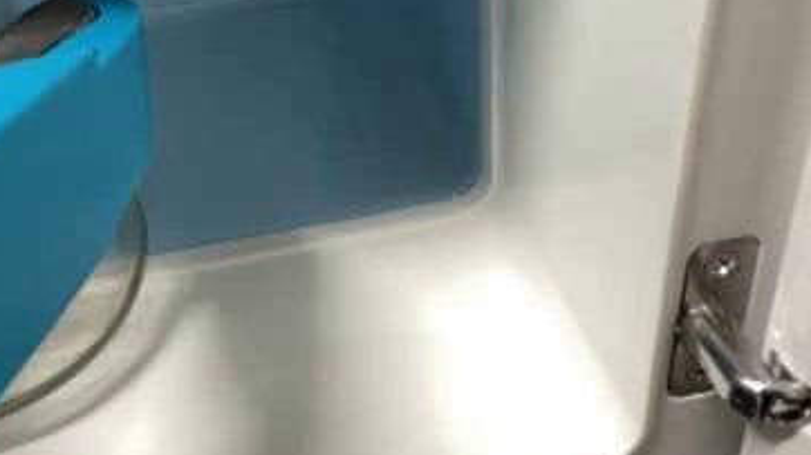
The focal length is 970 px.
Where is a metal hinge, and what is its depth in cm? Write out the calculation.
Pixel: (715, 357)
Endpoints: (690, 258), (759, 424)
Size in the image = √((759 − 690)² + (424 − 258)²) = 180 px
Real size ≈ 2.8 cm
Distance = focal length × real size / size in the image = 970 × 2.8 / 180 = 15.1 cm
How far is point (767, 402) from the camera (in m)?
0.155
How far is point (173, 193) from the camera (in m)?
0.270
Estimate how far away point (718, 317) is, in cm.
16.2
